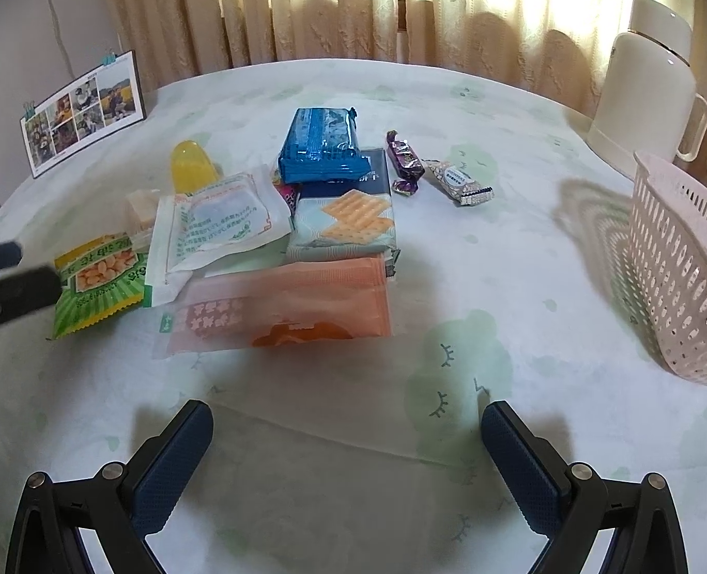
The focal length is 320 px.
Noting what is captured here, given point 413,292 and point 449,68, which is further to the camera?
point 449,68

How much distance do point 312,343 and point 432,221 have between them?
0.340 ft

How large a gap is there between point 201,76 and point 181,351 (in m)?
0.53

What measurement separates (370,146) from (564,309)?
0.19 m

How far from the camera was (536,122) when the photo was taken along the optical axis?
312 millimetres

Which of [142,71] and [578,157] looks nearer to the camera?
[578,157]

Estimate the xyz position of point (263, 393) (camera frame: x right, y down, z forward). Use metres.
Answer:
(-0.037, 0.043, 0.122)

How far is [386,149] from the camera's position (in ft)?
0.81

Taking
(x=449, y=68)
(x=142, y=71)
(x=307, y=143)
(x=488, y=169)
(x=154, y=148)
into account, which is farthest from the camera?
(x=142, y=71)

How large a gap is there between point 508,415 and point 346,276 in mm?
84

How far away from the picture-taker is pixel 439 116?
0.29m

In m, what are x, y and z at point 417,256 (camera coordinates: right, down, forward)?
(0.034, -0.017, 0.168)

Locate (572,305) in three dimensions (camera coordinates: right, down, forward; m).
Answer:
(0.120, 0.008, 0.144)

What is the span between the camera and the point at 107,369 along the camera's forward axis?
12.7 centimetres

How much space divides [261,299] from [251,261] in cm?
4.5

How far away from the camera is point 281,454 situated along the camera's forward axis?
10.6 cm

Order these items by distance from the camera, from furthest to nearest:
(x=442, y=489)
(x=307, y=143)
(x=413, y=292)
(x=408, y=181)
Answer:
1. (x=408, y=181)
2. (x=307, y=143)
3. (x=413, y=292)
4. (x=442, y=489)

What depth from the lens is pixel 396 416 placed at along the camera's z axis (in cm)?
11.5

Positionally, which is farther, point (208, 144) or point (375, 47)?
point (375, 47)

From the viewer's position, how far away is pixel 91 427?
106 mm

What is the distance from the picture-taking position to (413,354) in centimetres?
13.1

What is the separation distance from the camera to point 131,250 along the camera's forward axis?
0.522 ft

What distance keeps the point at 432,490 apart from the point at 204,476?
0.289 feet
